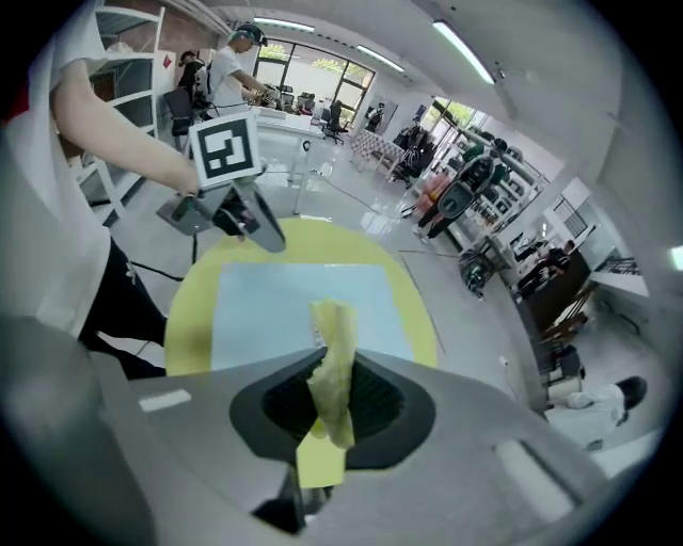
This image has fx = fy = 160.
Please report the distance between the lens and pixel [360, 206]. 210.3 cm
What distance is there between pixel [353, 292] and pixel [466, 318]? 216.5 cm
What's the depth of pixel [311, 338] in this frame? 22.7 cm
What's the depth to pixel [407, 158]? 306.3 cm
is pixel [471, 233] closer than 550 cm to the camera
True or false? true
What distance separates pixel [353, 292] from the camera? 30.1 cm
